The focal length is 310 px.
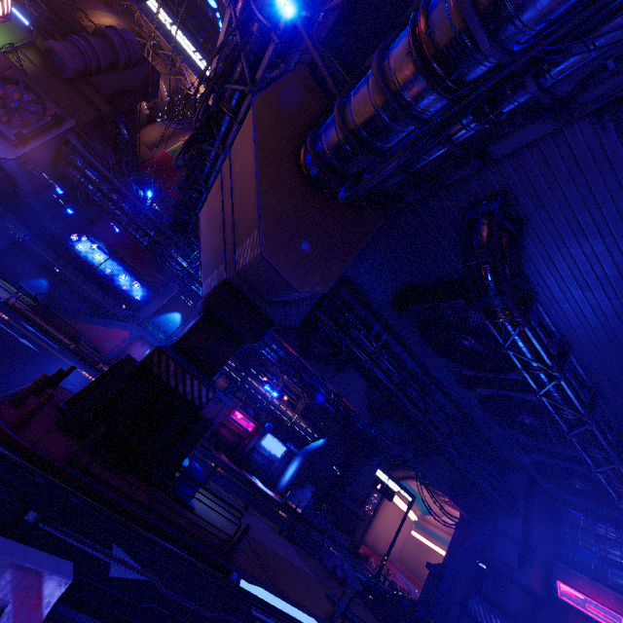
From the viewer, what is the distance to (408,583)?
56.2m

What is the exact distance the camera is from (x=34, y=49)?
1120 inches

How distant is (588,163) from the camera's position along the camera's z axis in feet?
24.9

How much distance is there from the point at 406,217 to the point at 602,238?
5.77 metres

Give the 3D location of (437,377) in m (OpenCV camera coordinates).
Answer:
(8.11, 4.23, 20.05)

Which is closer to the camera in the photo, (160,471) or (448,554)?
(160,471)

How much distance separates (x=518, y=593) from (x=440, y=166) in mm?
26756

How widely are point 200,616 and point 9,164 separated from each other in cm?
3235

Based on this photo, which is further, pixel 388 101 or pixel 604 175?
pixel 604 175

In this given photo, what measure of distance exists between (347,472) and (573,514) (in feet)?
79.9

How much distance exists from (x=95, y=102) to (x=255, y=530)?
38857 millimetres

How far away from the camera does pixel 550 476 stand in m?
19.5

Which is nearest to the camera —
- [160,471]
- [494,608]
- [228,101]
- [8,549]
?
[8,549]

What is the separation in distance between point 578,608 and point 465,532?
25.0 ft

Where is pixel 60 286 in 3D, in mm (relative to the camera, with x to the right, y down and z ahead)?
(-27887, -2762, 34656)

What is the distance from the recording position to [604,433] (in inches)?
467

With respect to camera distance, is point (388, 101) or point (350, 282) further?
point (350, 282)

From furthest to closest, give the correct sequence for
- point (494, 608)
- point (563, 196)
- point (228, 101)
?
1. point (494, 608)
2. point (228, 101)
3. point (563, 196)

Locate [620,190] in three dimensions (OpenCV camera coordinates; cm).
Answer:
(755, -296, 761)

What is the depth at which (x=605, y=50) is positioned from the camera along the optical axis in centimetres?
593

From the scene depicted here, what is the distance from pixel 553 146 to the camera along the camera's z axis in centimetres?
775

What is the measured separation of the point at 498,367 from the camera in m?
14.2

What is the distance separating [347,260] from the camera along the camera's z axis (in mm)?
10938
